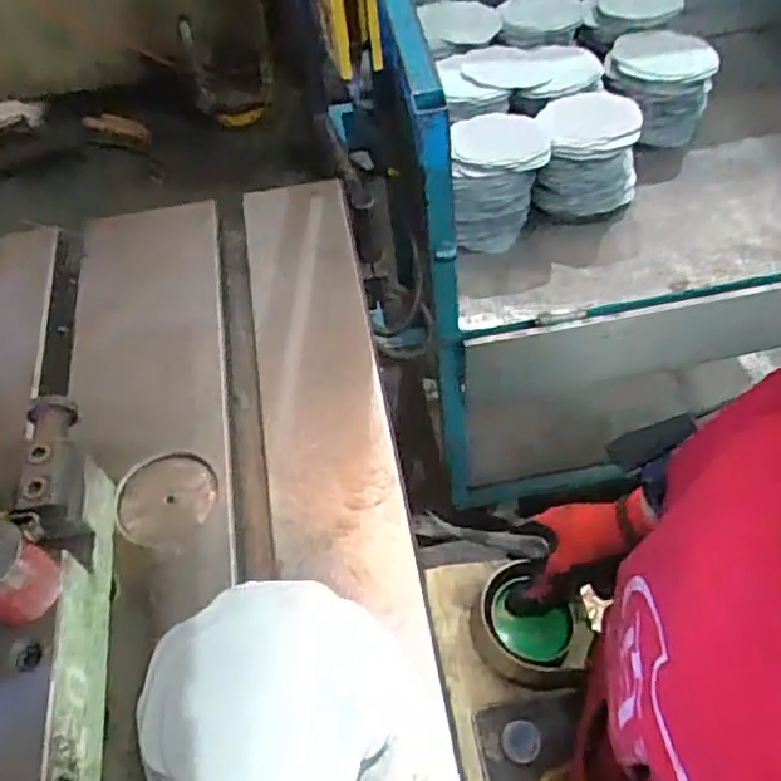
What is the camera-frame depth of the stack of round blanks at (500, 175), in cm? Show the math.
Edge pixels: (500, 113), (500, 252)
Physical size across the line of sight ≈ 22.6 cm
Apparent size = 252 - 113 = 139 px
Focal length ≈ 760 px
Distance from the camera = focal length * physical size / apparent size = 760 * 22.6 / 139 = 123.6 cm
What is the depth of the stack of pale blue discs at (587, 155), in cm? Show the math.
Edge pixels: (584, 93), (584, 220)
Physical size across the line of sight ≈ 20.4 cm
Apparent size = 220 - 93 = 127 px
Distance from the camera = focal length * physical size / apparent size = 760 * 20.4 / 127 = 122.1 cm
